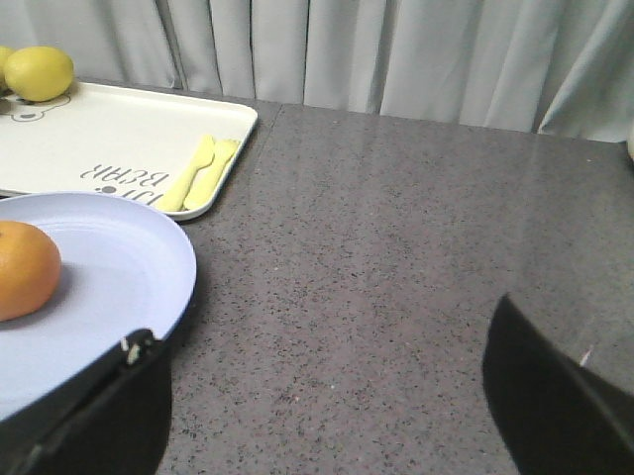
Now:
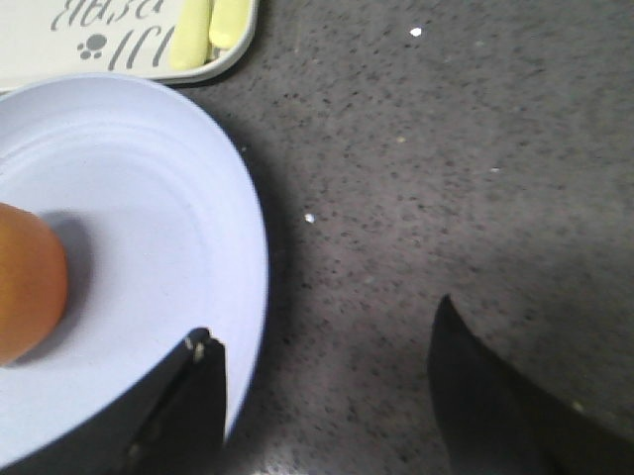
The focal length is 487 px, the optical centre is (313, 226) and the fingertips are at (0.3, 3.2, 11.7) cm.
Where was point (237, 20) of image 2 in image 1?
[201, 200]
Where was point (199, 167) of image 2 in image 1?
[160, 253]
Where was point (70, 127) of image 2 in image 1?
[78, 221]
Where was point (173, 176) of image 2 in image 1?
[139, 257]
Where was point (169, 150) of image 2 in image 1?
[142, 243]
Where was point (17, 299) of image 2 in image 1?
[27, 281]
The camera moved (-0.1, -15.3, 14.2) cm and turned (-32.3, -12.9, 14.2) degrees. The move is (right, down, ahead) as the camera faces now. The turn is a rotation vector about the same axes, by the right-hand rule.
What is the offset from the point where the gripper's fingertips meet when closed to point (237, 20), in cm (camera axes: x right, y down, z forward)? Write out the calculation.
In image 1: (201, 200)
Lens distortion: small
Corrected for the turn = (201, 200) rotated by (32.3, 12.9, -14.2) degrees = (261, -89)
Shift in y = -89 - 20 = -109 px
Pixels from centre = -89 - 226 = -315 px
Depth = (focal length · move down - pixels from centre · move ahead) / shift = (487 · (-15.3) - (-315) · 14.2) / (-109) = (-7451.1 - (-4473)) / (-109) = -2978.1 / (-109) = 27.3 cm
Right of the camera = (x - centre x) · depth / focal length = (237 - 313) · 27.3 / 487 = -4.3 cm
Down from the camera = (y - centre y) · depth / focal length = (20 - 226) · 27.3 / 487 = -11.5 cm
From the fingertips = (right, down, depth) - fingertips = (-4.3, -11.5, 27.3) - (0.3, 3.2, 11.7) = (-4.6, -14.7, 15.6) cm
Would the fingertips close on that exact spot? no
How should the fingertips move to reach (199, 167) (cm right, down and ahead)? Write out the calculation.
In image 1: (160, 253)
Lens distortion: small
Corrected for the turn = (160, 253) rotated by (32.3, 12.9, -14.2) degrees = (241, -9)
Shift in y = -9 - 167 = -176 px
Pixels from centre = -9 - 226 = -235 px
Depth = (focal length · move down - pixels from centre · move ahead) / shift = (487 · (-15.3) - (-235) · 14.2) / (-176) = (-7451.1 - (-3337)) / (-176) = -4114.1 / (-176) = 23.4 cm
Right of the camera = (x - centre x) · depth / focal length = (199 - 313) · 23.4 / 487 = -5.5 cm
Down from the camera = (y - centre y) · depth / focal length = (167 - 226) · 23.4 / 487 = -2.8 cm
From the fingertips = (right, down, depth) - fingertips = (-5.5, -2.8, 23.4) - (0.3, 3.2, 11.7) = (-5.8, -6.0, 11.7) cm
Would the fingertips close on that exact spot? no
